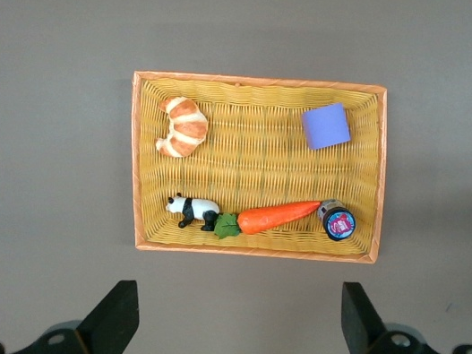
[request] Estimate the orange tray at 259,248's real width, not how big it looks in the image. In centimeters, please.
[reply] 27.8 centimeters
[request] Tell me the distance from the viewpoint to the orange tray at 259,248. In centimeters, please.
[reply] 56.3 centimeters
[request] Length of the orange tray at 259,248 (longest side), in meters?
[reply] 0.399 meters
